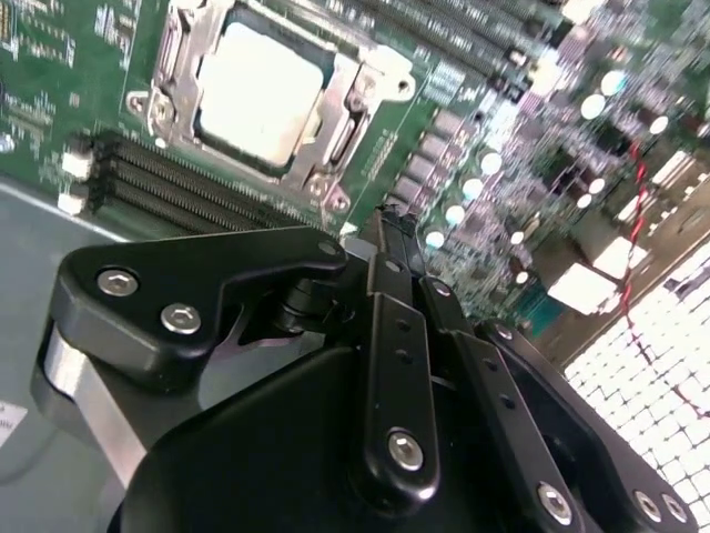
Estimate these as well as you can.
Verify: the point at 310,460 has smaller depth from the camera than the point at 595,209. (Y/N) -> Y.
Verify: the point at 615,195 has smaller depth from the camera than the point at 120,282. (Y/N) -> N.
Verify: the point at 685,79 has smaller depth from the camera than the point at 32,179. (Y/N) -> Y.
